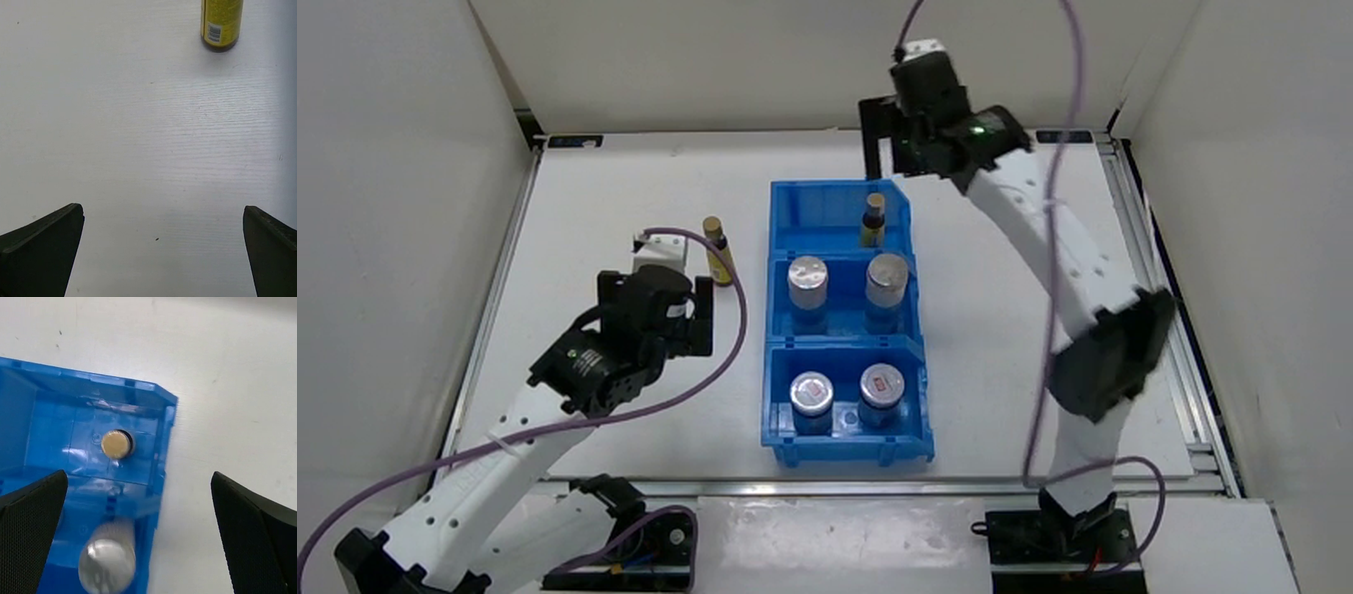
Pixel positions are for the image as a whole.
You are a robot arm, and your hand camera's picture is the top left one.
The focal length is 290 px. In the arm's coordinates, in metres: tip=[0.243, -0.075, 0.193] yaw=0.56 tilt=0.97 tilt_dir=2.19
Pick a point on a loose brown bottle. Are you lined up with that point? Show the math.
Loose brown bottle: at (220, 22)
Where the gripper would land if lowered vertically: (182, 206)
Offset right in the picture: about 0.041 m
Offset up in the picture: about 0.178 m
Picture right, in the arm's axes = (cos(yaw), sin(yaw)) = (cos(0.56), sin(0.56)) = (0.847, 0.531)
Picture up, in the arm's axes = (-sin(yaw), cos(yaw)) = (-0.531, 0.847)
Move = offset right * picture right + offset up * picture up = 0.041 * (0.847, 0.531) + 0.178 * (-0.531, 0.847) = (-0.060, 0.173) m
Goal = tip + move = (0.243, -0.075) + (-0.060, 0.173) = (0.183, 0.098) m
Distance to move = sqrt((-0.060)^2 + 0.173^2) = 0.183 m
Lined up (within 0.02 m)? 0.183 >= 0.02, so no
